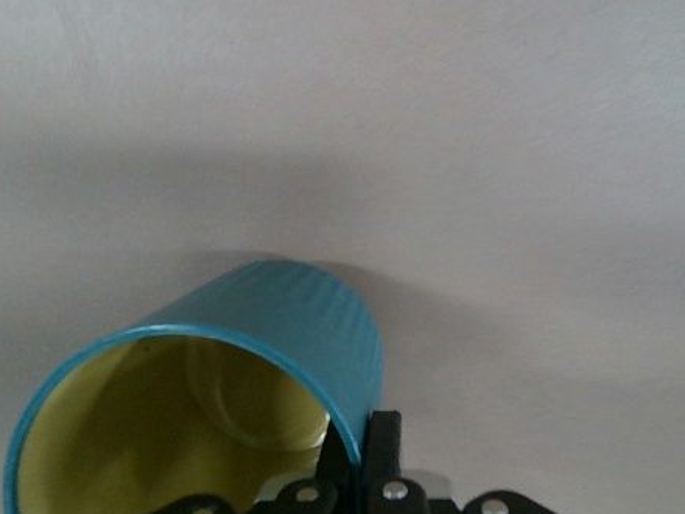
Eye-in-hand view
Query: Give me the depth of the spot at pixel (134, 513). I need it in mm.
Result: 174
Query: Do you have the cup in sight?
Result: yes
